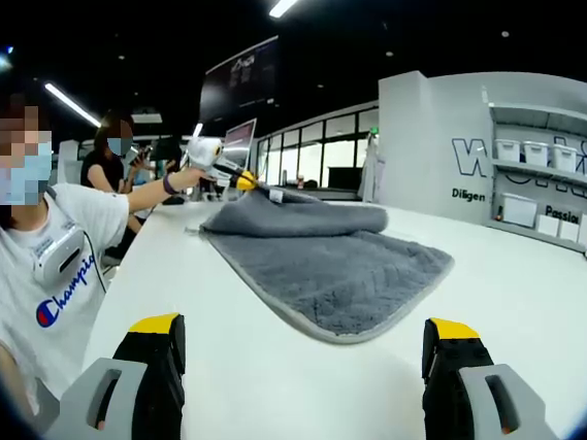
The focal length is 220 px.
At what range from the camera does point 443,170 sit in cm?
223.7

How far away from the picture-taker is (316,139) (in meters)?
5.012

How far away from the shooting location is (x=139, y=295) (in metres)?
0.164

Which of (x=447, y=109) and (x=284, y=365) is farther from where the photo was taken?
(x=447, y=109)

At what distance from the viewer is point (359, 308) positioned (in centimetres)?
16.8

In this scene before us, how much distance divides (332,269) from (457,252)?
0.958 feet

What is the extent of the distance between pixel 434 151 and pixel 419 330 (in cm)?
291.3

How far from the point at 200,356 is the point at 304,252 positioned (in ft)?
0.713

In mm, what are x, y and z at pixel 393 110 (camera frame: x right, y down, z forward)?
(1421, -1576, 2609)

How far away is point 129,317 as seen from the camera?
0.128 metres

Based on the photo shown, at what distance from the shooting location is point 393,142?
269.9cm

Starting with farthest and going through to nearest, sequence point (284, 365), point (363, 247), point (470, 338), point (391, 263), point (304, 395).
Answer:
point (363, 247) > point (391, 263) > point (284, 365) > point (304, 395) > point (470, 338)

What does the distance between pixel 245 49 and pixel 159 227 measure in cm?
94.0

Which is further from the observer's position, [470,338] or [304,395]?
[304,395]

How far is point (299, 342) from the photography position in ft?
0.437

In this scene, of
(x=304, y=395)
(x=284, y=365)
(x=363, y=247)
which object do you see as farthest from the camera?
(x=363, y=247)

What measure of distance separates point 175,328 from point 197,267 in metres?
0.169

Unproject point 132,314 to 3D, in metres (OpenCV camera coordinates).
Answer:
(-0.136, 0.079, 0.133)

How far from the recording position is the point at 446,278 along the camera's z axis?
0.231m

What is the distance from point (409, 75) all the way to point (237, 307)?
3.412 m

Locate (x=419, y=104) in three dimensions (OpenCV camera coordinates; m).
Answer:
(1.675, -1.564, 2.274)

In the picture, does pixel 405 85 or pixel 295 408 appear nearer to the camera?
pixel 295 408

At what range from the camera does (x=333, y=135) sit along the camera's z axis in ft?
14.930
